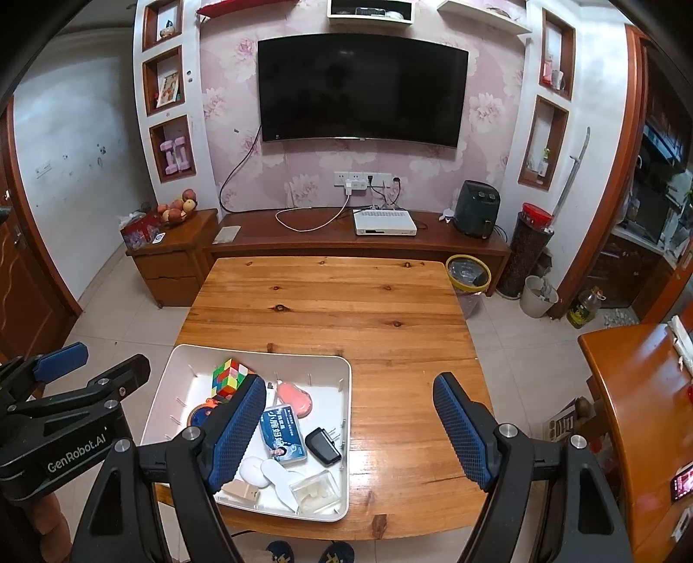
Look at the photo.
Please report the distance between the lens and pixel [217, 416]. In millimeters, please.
Roughly 83 mm from the viewpoint.

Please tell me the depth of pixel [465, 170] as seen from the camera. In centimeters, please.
Estimated at 137.3 cm.

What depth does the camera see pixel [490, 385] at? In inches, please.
Estimated at 45.0 in.

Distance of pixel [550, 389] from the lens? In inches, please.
43.5 in or so.

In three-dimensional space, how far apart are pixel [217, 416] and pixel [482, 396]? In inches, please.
I get 19.0 in.

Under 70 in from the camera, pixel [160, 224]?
yes

